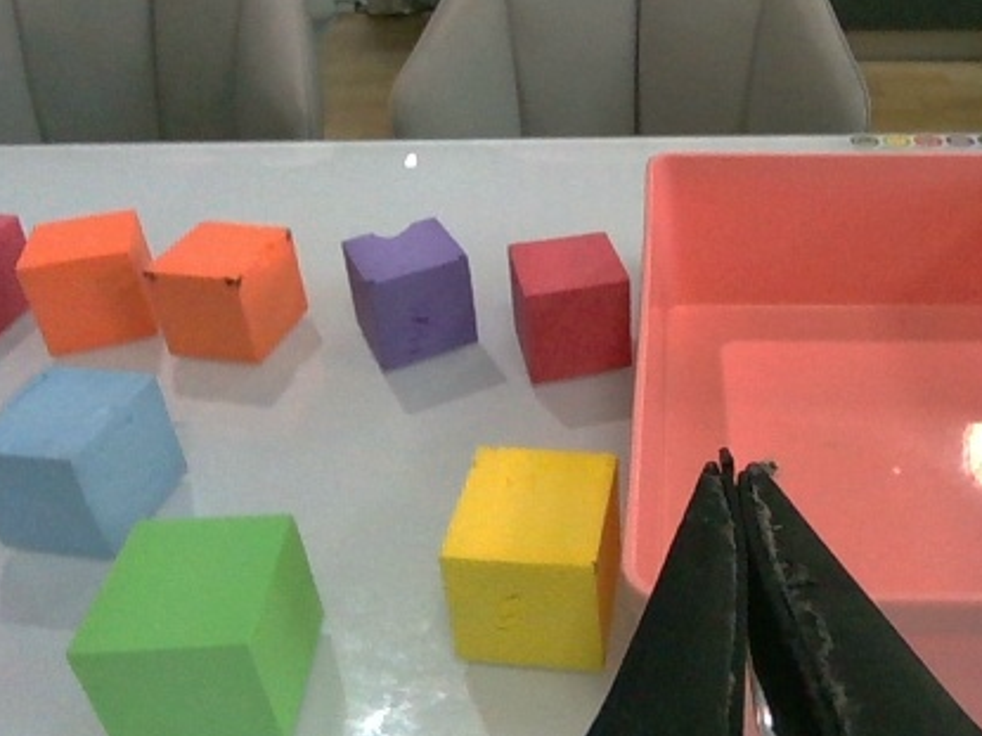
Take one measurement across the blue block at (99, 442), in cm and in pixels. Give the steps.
Physical size ~ 9.5 cm
Opposite edges: (1, 537), (156, 388)
Size in the image = sqrt((156 - 1)**2 + (537 - 388)**2) = 215 px
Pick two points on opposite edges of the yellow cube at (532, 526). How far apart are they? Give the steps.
Physical size ~ 8.4 cm
Opposite edges: (522, 663), (538, 451)
Size in the image = sqrt((538 - 522)**2 + (663 - 451)**2) = 213 px
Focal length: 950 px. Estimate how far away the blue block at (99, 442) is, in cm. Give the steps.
Depth = focal length * physical size / size in the image = 950 * 9.5 / 215 = 42.0 cm
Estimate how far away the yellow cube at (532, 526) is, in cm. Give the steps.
Depth = focal length * physical size / size in the image = 950 * 8.4 / 213 = 37.5 cm
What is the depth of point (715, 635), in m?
0.07
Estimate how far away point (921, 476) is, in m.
0.47
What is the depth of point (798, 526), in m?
0.09
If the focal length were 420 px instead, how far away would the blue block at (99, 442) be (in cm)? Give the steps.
Depth = focal length * physical size / size in the image = 420 * 9.5 / 215 = 18.6 cm
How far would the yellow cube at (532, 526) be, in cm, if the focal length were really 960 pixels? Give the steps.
Depth = focal length * physical size / size in the image = 960 * 8.4 / 213 = 37.9 cm
